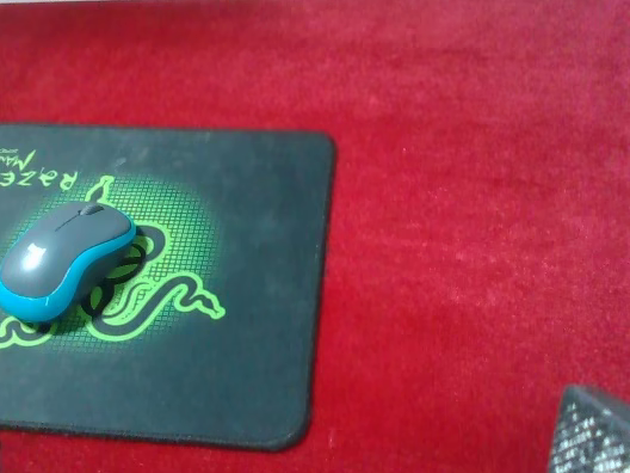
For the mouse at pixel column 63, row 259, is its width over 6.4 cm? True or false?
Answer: False
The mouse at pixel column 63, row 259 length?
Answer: 8.6 cm
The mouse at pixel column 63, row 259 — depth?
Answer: 40.8 cm
